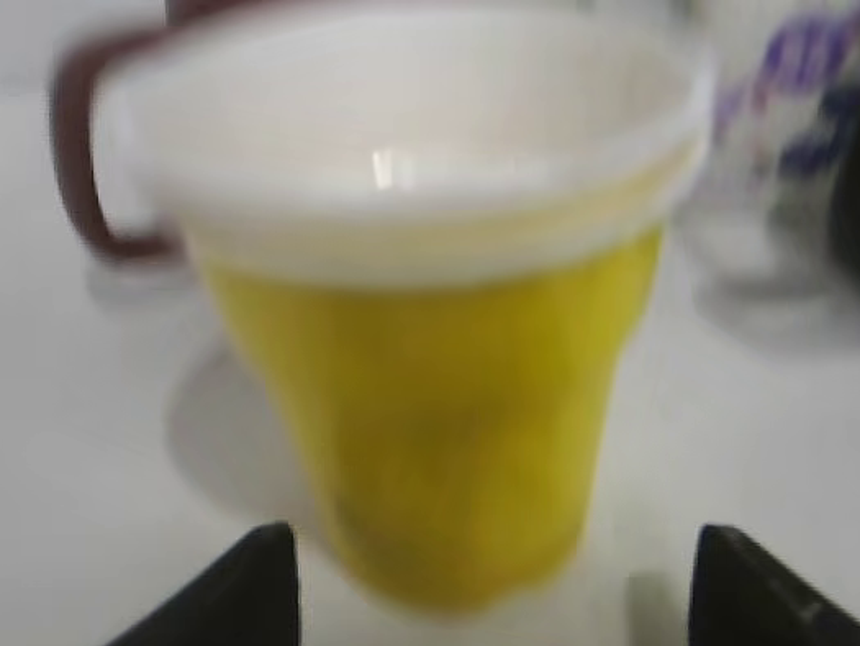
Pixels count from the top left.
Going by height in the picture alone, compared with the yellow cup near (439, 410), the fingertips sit lower.
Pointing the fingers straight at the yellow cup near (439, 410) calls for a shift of 0.3 inches left and 1.4 inches up.
